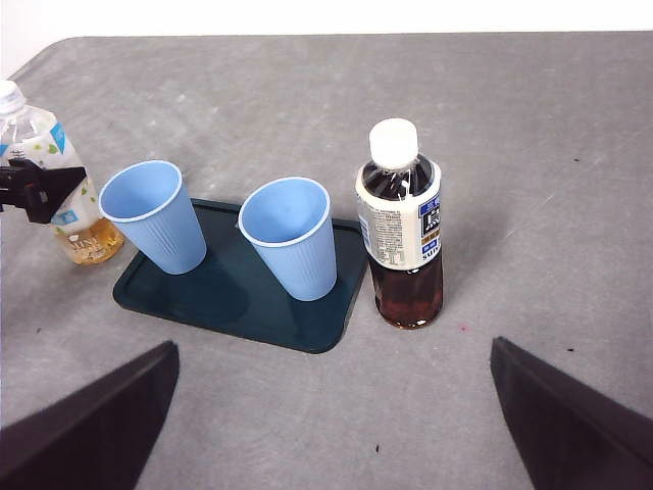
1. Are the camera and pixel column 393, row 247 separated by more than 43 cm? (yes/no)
no
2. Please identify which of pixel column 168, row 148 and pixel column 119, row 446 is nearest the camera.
Pixel column 119, row 446 sits closer.
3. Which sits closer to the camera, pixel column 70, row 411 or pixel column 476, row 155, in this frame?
Pixel column 70, row 411 is closer.
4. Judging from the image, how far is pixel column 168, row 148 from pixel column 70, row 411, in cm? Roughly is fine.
About 63 cm.
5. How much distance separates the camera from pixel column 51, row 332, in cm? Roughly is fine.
Looks like 50 cm.
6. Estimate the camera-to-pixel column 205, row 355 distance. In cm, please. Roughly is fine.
45 cm from the camera.
